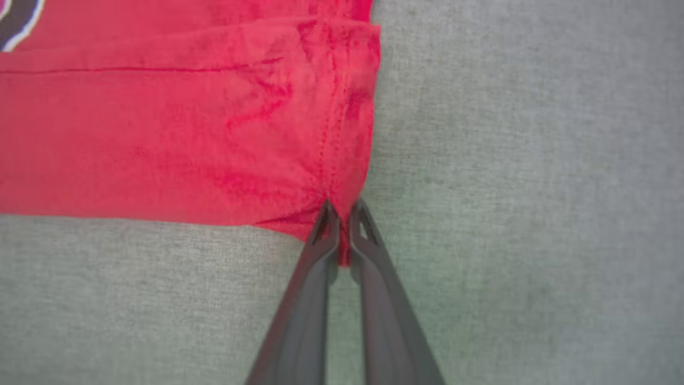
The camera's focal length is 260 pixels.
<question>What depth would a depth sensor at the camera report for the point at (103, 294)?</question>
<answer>109 mm.</answer>
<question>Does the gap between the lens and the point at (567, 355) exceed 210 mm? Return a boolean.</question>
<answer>False</answer>
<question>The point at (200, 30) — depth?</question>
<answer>100 mm.</answer>
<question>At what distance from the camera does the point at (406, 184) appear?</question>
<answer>109 mm.</answer>
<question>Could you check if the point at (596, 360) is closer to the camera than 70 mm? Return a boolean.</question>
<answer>False</answer>
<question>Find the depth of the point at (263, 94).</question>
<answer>102 mm.</answer>
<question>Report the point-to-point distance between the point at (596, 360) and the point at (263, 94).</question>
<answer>196 mm.</answer>
